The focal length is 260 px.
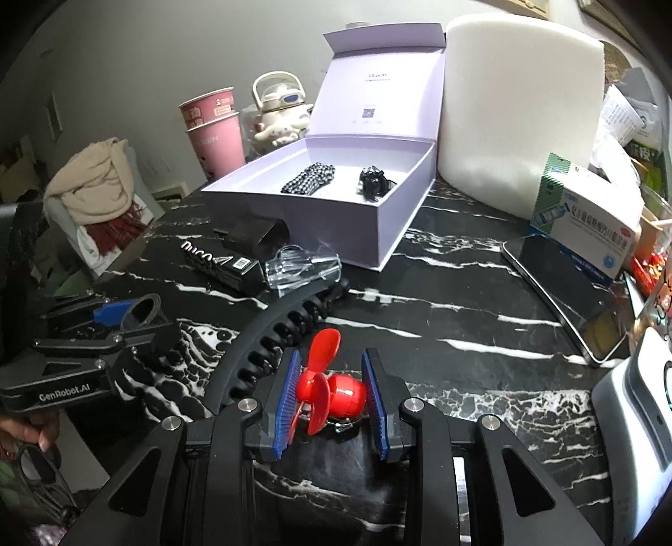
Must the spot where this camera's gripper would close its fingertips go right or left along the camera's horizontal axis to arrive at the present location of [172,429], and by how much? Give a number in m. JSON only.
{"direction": "left", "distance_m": 0.048}

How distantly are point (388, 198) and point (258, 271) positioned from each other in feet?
0.379

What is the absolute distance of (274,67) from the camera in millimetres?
509

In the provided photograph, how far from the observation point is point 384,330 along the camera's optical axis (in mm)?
167

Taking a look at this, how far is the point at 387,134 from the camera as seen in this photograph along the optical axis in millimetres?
326

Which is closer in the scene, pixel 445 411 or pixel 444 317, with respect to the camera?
pixel 445 411

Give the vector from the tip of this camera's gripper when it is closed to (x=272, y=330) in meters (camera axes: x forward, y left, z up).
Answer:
(0.026, 0.037, 0.009)

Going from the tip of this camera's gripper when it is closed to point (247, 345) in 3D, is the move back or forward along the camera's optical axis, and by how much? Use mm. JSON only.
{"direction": "forward", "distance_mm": 20}

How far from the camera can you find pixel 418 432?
6.2 centimetres

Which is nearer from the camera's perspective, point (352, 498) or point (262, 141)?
point (352, 498)

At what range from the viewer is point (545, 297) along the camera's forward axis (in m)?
0.155

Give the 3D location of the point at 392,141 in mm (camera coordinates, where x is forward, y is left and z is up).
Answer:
(326, -88, 211)

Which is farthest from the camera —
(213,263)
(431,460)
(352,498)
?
(213,263)

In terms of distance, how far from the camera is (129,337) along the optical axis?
0.403ft

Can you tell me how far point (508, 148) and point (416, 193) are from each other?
0.131 m

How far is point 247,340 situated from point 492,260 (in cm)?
21.0

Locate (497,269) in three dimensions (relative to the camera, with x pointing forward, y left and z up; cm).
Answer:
(19.0, -14.4, 1.5)

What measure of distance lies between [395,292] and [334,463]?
0.413 ft

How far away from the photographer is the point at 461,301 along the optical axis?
0.173m

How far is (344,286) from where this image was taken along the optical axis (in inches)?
7.29

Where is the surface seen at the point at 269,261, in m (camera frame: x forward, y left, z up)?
(0.203, 0.049, 0.020)

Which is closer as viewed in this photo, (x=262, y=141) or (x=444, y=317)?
(x=444, y=317)

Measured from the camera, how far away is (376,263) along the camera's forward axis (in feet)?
0.671

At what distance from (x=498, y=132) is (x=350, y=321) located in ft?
0.893

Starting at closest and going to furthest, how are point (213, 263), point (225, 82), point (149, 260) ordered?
point (213, 263) → point (149, 260) → point (225, 82)

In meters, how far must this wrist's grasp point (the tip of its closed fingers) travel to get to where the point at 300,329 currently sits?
0.041

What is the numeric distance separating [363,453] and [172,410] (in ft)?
0.416
